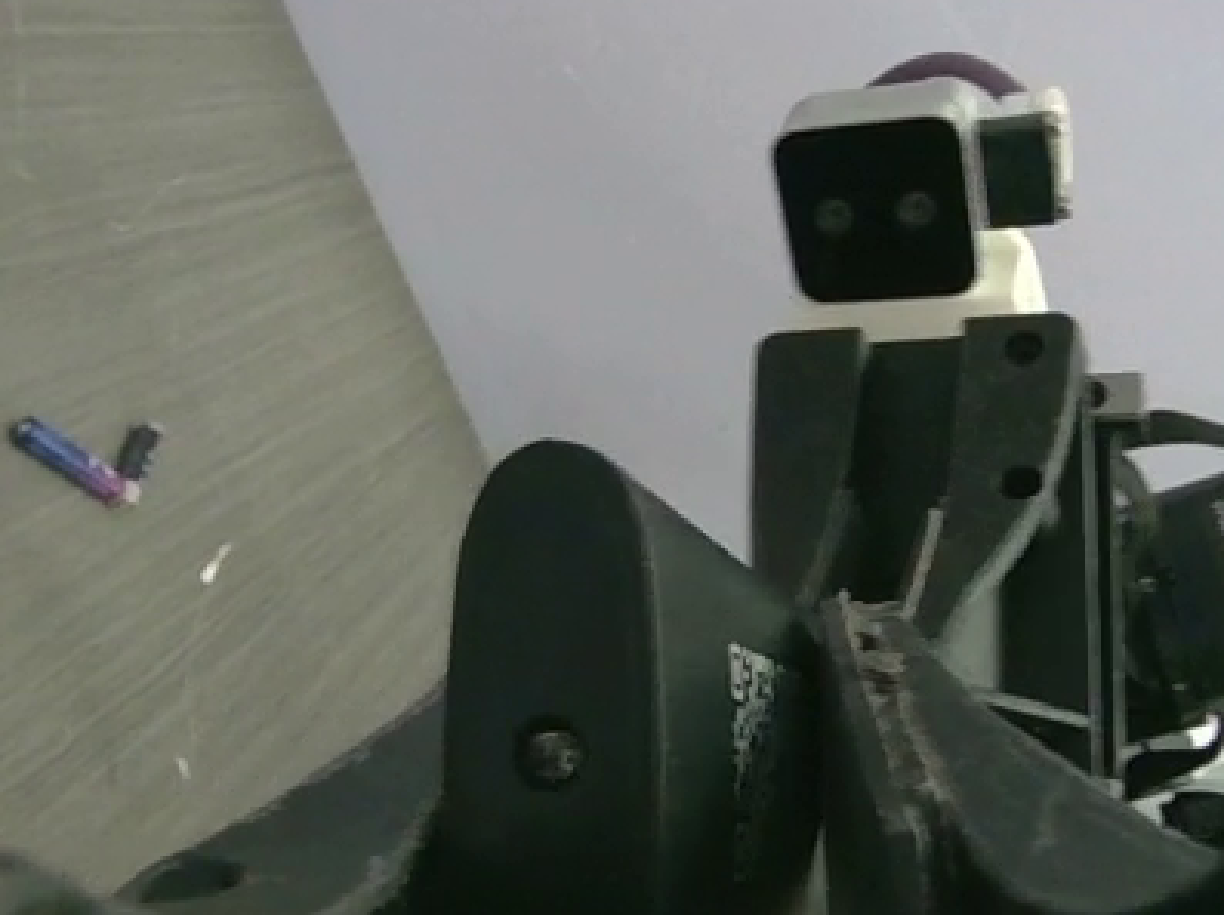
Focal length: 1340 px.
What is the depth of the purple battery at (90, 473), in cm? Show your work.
Actual size ~ 5.2 cm
Edge pixels: (14, 422), (134, 503)
Size in pixels = sqrt((134 - 14)**2 + (503 - 422)**2) = 145 px
Depth = focal length * actual size / size in pixels = 1340 * 5.2 / 145 = 48.1 cm
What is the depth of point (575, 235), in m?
0.81
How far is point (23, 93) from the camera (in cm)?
52.1
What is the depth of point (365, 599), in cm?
63.7
